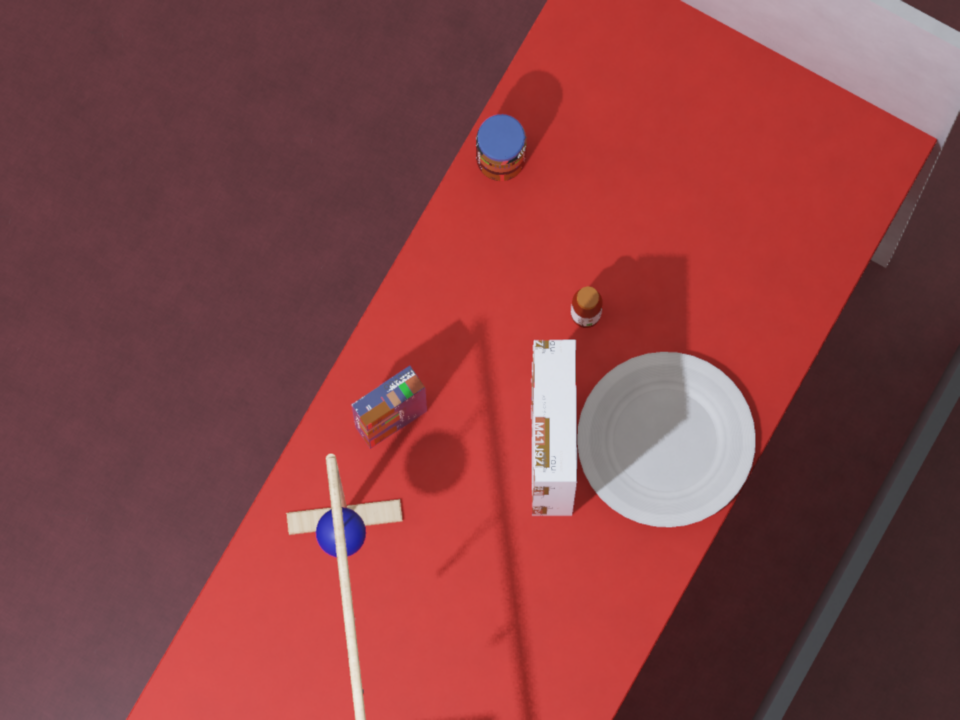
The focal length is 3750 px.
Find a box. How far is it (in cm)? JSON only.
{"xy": [553, 427], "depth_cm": 501.9}
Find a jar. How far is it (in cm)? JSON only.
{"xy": [501, 147], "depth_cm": 526.5}
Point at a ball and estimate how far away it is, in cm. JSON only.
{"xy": [350, 530], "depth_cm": 491.1}
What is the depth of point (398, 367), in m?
5.324
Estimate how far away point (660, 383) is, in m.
5.311
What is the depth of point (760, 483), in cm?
610.0
